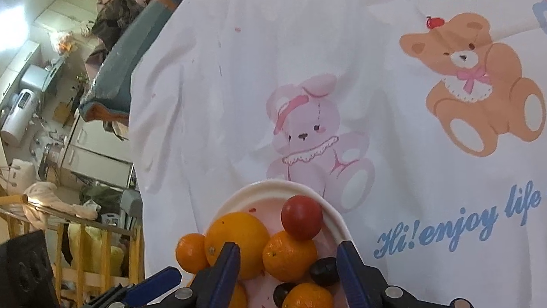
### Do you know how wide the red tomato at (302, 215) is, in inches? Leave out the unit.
1.2

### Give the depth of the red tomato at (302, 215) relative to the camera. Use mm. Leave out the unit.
169

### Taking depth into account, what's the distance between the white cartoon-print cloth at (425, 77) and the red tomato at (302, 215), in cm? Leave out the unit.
14.4

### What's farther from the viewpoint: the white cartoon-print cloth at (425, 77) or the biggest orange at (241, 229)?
biggest orange

